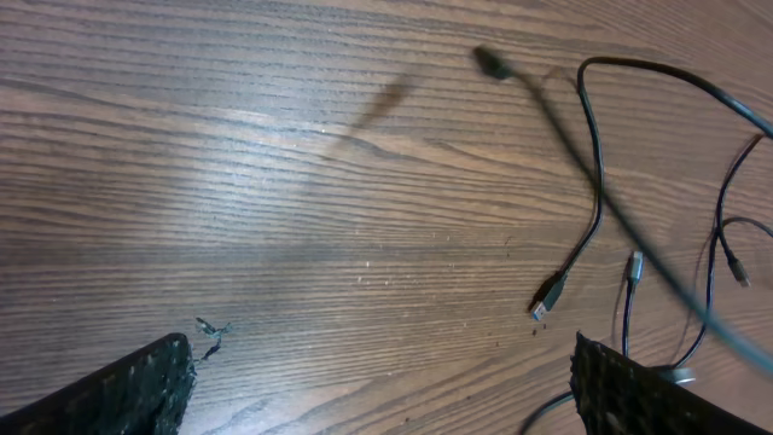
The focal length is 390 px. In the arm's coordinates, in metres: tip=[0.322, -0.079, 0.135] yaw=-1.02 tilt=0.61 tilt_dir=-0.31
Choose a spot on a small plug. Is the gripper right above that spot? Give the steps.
Small plug: at (551, 289)
Going straight down, the gripper lands at: (265, 258)
Error right in the picture: about 0.236 m
Error up in the picture: about -0.043 m
Picture right, in the arm's axes = (cos(yaw), sin(yaw)) = (cos(-1.02), sin(-1.02)) = (0.523, -0.852)
Picture up, in the arm's axes = (-sin(yaw), cos(yaw)) = (0.852, 0.523)
Move = error right * picture right + error up * picture up = 0.236 * (0.523, -0.852) + (-0.043) * (0.852, 0.523) = (0.087, -0.224) m
Goal = tip + move = (0.322, -0.079) + (0.087, -0.224) = (0.409, -0.303) m
Distance to move = sqrt(0.087^2 + (-0.224)^2) = 0.240 m
Lined up (within 0.02 m)? 0.240 >= 0.02, so no
